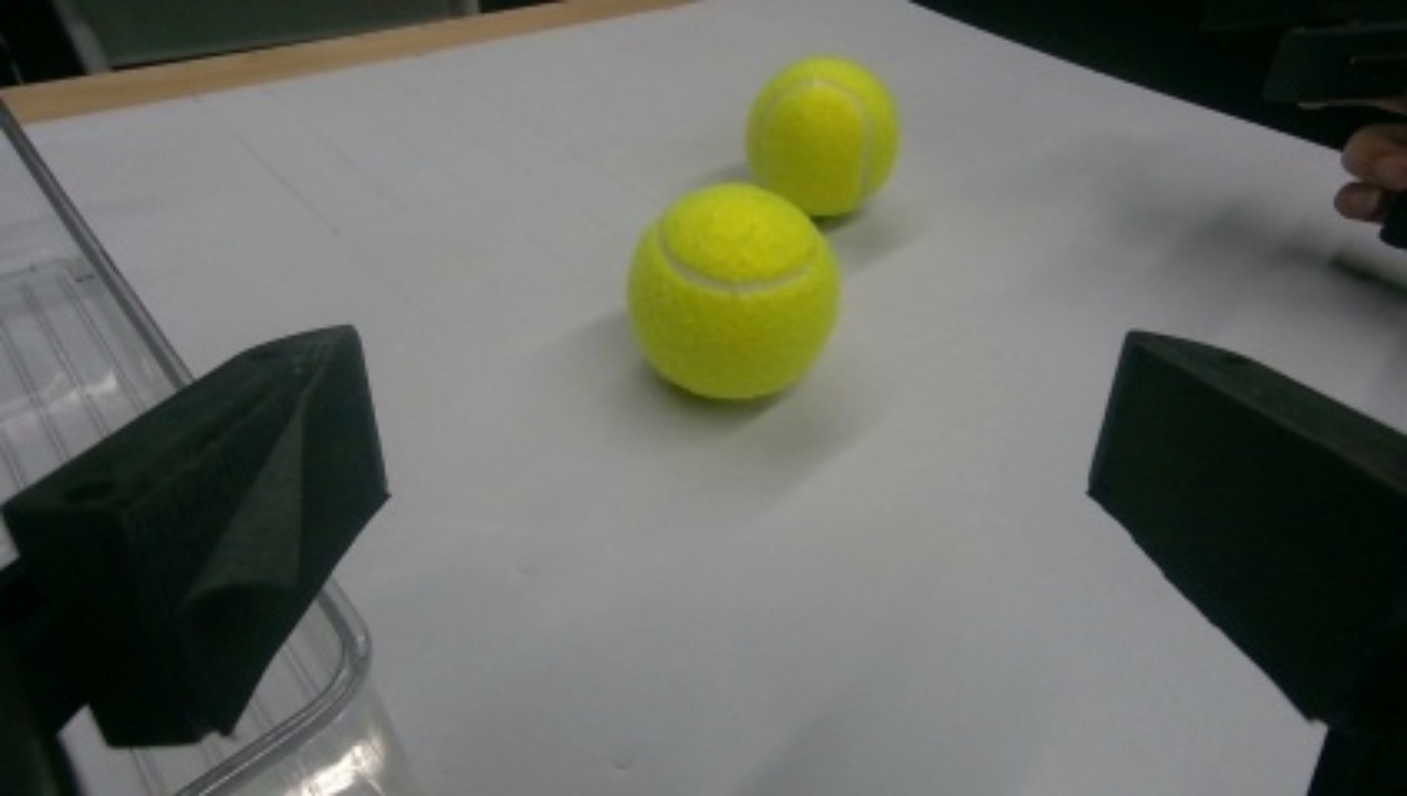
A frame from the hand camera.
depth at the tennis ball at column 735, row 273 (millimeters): 201
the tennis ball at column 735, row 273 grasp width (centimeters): 6.2
